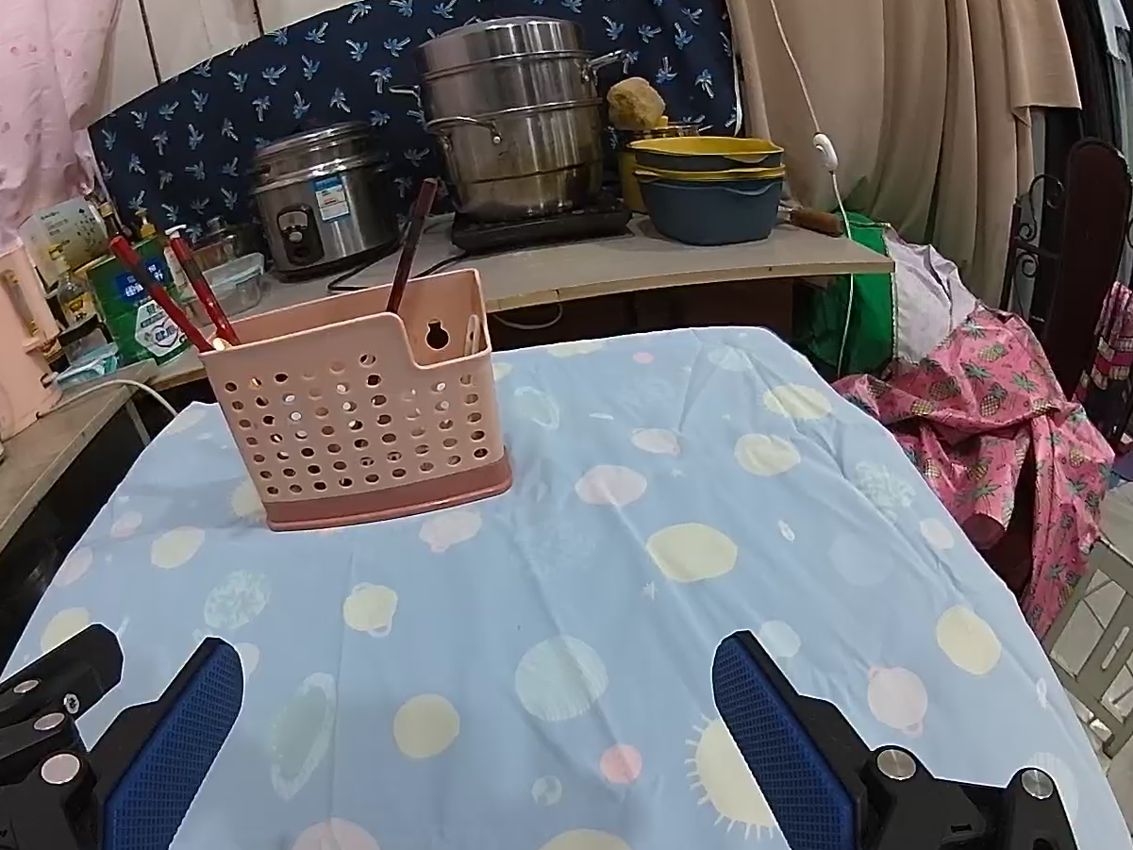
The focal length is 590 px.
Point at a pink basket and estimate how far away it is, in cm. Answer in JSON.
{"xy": [362, 414], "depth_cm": 36.3}
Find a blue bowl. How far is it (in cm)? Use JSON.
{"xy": [703, 214], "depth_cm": 71.0}
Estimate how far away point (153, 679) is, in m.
0.31
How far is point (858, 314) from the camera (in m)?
0.76
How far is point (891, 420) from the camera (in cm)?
73.3
